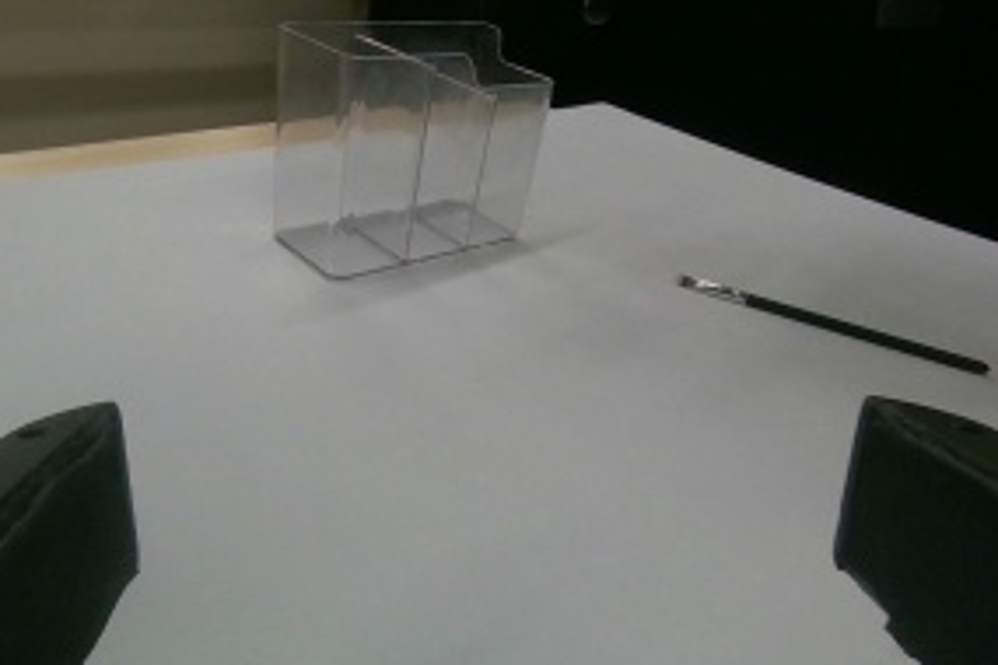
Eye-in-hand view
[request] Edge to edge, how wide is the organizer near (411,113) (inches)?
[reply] Just about 5.1 inches.
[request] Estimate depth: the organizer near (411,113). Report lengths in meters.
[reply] 0.323 meters, roughly.
